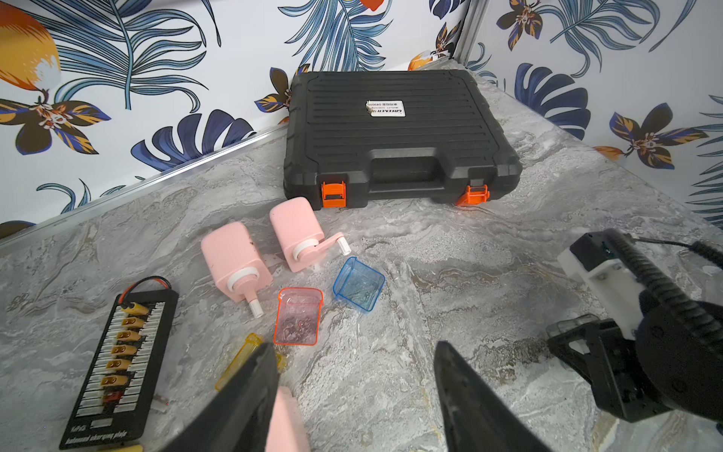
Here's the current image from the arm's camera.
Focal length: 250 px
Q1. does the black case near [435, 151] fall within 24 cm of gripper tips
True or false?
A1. false

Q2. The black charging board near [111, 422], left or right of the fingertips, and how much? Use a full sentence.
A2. The side offset from the fingertips to the black charging board near [111, 422] works out to 24.7 cm to the left.

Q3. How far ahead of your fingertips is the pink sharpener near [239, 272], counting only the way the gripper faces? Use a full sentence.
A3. The gripper's remaining advance to be level with the pink sharpener near [239, 272] is 16.3 cm.

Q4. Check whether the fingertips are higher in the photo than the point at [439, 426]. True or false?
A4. True.

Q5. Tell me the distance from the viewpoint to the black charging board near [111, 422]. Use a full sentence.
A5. The black charging board near [111, 422] is at a depth of 25.5 cm.

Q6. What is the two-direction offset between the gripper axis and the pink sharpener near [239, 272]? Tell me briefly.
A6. You'd move 13.1 cm to the left and 9.5 cm down.

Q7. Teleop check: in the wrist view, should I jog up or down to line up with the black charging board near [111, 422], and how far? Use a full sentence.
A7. In the eye-in-hand camera, the up/down gap between the gripper's aim and the black charging board near [111, 422] is 20.4 cm down.

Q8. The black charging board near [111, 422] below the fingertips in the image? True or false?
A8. True.

